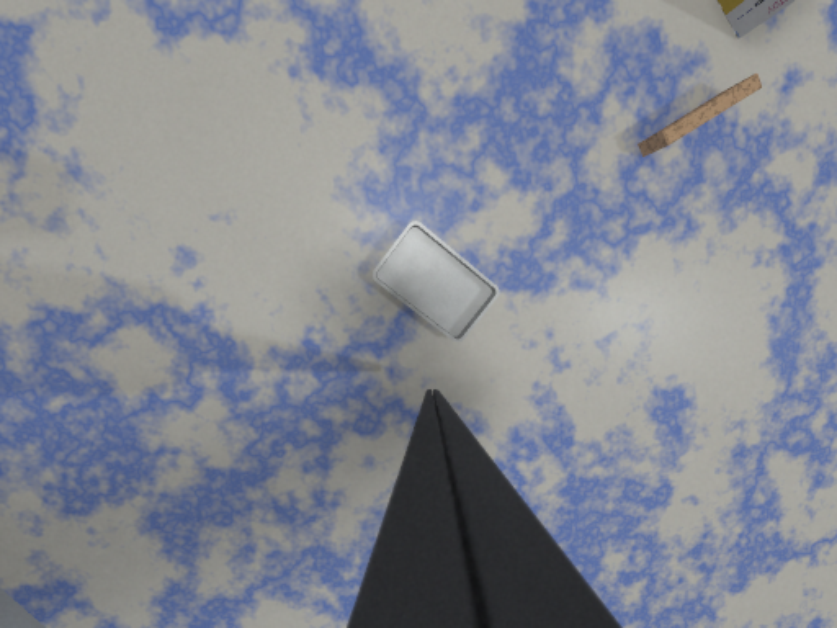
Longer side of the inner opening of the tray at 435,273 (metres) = 0.06
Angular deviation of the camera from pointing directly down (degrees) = 9
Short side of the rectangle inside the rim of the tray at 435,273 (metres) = 0.04
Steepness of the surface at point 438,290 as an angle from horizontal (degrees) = 0
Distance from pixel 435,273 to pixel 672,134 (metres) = 0.15
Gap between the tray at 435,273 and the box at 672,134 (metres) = 0.12
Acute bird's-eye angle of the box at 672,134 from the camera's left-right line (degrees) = 31
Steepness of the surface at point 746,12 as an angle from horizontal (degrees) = 90
